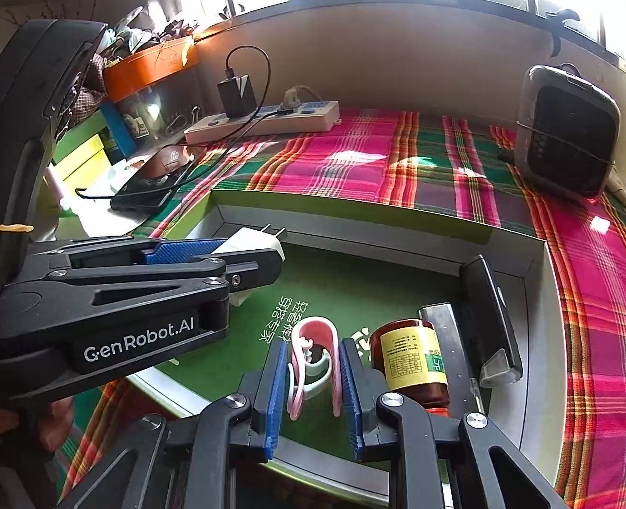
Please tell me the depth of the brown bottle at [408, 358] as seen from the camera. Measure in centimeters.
9.8 cm.
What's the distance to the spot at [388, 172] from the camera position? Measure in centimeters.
25.5 cm.
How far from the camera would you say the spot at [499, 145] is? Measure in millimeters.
291 mm.
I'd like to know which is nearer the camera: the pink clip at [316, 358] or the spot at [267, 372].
The spot at [267, 372].
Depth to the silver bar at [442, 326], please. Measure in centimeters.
12.4 cm.
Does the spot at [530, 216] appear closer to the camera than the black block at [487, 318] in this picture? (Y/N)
N.
